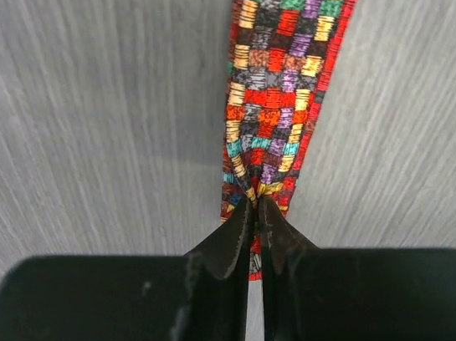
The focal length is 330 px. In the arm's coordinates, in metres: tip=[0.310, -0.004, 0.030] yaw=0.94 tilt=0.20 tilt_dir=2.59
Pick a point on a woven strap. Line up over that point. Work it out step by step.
Woven strap: at (294, 2)
Going straight down, the gripper lands at: (258, 170)
Error right in the image ≈ 0.012 m
Error up in the image ≈ 0.080 m
Image right, in the arm's axes = (cos(yaw), sin(yaw)) = (cos(0.94), sin(0.94)) = (0.590, 0.808)
Image up, in the arm's axes = (-sin(yaw), cos(yaw)) = (-0.808, 0.590)
Move = error right * image right + error up * image up = 0.012 * (0.590, 0.808) + 0.080 * (-0.808, 0.590) = (-0.058, 0.057) m
New position = tip + move = (0.310, -0.004) + (-0.058, 0.057) = (0.252, 0.053) m
Distance to move = sqrt((-0.058)^2 + 0.057^2) = 0.081 m
Lined up already (within 0.02 m)? 0.081 >= 0.02, so no
